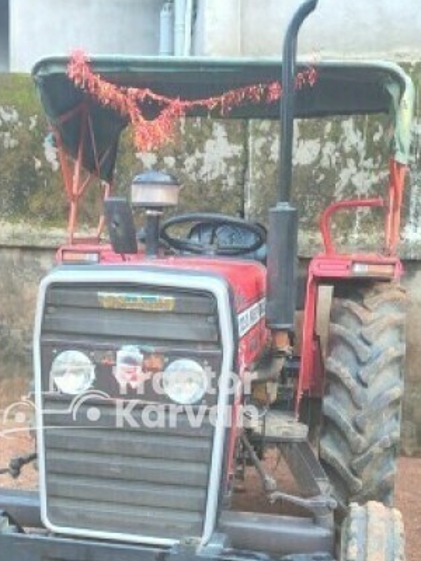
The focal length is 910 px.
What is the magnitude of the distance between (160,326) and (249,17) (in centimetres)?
533

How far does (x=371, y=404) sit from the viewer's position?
363 centimetres

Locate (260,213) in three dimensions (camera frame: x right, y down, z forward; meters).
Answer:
(0.34, -0.45, 6.45)

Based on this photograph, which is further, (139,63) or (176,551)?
(139,63)

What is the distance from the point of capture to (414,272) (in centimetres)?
621

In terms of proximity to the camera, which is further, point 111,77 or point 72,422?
point 111,77

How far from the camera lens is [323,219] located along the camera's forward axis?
474 cm

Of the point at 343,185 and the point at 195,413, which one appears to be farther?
the point at 343,185

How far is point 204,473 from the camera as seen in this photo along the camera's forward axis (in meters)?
2.68

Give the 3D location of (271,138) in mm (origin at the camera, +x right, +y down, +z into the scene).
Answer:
(405, -953, 6432)

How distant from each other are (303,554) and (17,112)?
16.3ft

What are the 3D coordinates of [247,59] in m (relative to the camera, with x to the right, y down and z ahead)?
(0.14, -0.89, 3.89)

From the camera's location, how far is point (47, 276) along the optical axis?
9.12 ft

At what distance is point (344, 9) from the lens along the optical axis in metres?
7.27

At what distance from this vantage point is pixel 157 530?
269 cm

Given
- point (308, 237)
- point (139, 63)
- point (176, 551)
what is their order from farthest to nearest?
point (308, 237), point (139, 63), point (176, 551)

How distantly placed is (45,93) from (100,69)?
349 millimetres

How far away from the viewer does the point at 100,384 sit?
8.97 feet

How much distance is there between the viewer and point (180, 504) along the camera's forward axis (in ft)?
8.83

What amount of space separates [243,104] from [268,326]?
1427 mm

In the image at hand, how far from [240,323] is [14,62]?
7486mm

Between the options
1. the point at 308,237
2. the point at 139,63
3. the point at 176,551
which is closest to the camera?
the point at 176,551

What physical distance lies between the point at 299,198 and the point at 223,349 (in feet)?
12.3
